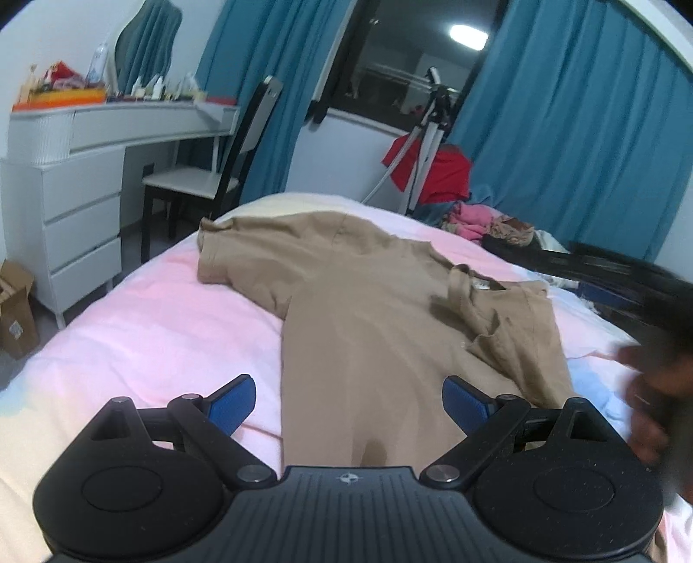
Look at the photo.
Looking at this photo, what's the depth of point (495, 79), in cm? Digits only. 126
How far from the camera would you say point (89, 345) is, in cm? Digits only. 20
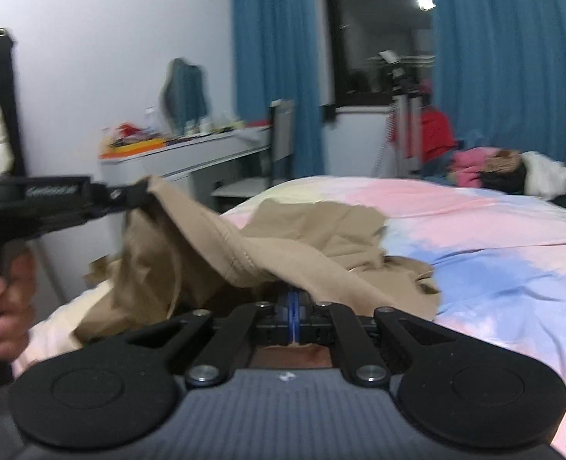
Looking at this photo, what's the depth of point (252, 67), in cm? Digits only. 199
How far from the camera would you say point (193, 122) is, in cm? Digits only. 184
